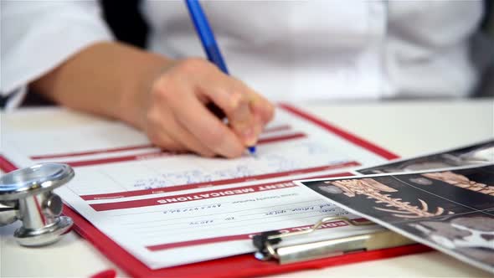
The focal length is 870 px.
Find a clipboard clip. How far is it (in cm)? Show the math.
Pixel: (322, 246)
Opposite edges: (257, 248), (413, 241)
Size in the image = √((413 - 257)² + (248 - 241)²) = 156 px
Real size ≈ 10.0 cm
Depth = focal length × real size / size in the image = 870 × 10.0 / 156 = 55.8 cm
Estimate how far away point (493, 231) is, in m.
0.559
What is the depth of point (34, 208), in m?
0.565
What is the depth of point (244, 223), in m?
0.589
